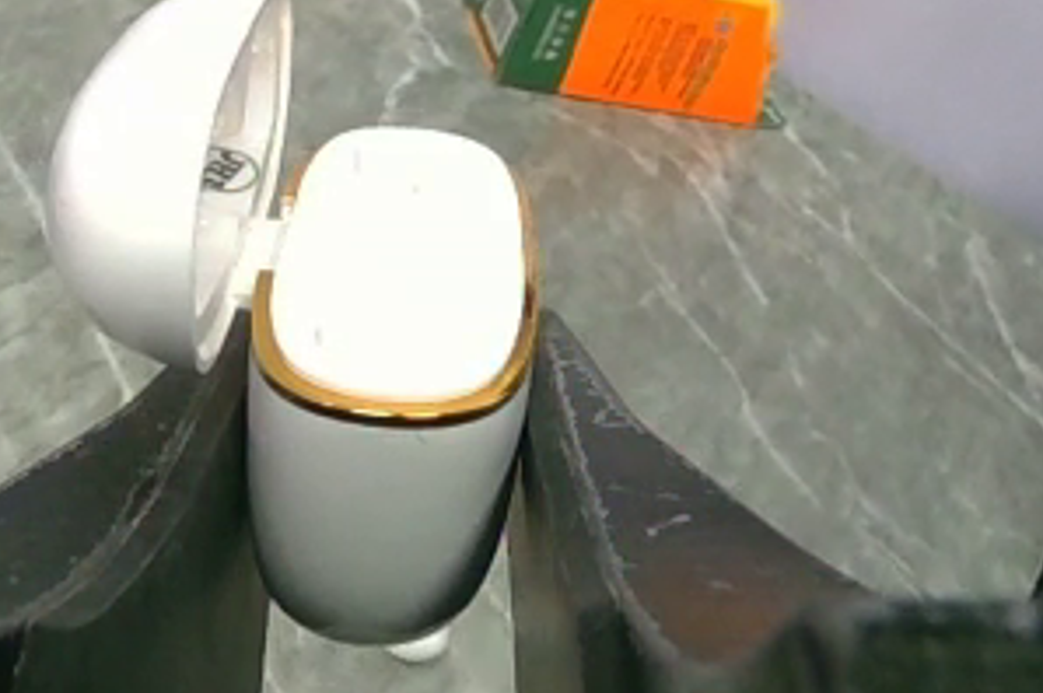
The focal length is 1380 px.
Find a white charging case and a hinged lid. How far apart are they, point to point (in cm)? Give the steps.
White charging case: pixel (386, 285), depth ≈ 11.3 cm
Hinged lid: pixel (169, 145), depth ≈ 10.9 cm
Difference across the image ≈ 2.0 cm
Depth difference = 11.3 - 10.9 = 0.4 cm
Distance = √(difference across the image² + depth difference²) = √(2.0² + 0.4²) = 2.0 cm
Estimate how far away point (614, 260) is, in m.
0.555
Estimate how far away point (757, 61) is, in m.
0.652
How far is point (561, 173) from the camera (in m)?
0.592
